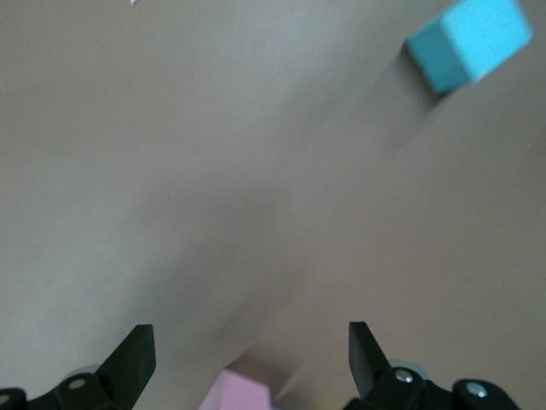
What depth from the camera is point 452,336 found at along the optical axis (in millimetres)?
398

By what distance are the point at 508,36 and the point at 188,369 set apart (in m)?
0.446

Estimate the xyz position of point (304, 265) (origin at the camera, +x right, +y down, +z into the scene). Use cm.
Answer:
(3.2, 6.4, 35.7)

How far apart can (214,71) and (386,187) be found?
20.7 cm

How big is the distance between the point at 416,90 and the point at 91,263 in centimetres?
37.1

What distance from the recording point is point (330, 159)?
1.099 ft

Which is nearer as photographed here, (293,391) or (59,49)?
(59,49)

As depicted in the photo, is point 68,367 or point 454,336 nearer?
point 68,367

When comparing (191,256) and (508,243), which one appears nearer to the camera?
(191,256)

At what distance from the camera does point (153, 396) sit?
1.220 feet

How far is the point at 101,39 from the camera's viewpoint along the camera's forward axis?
11.41 inches

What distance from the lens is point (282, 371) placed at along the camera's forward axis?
38.4 cm

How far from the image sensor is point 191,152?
0.319 metres

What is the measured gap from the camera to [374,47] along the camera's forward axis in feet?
1.036

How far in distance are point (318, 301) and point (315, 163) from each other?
0.153 m

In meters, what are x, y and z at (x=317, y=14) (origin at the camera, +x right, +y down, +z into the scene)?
(0.040, -0.178, 0.304)

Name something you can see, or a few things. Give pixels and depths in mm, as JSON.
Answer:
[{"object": "loose blue block", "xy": [467, 43], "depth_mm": 268}]

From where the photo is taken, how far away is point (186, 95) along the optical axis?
307 millimetres
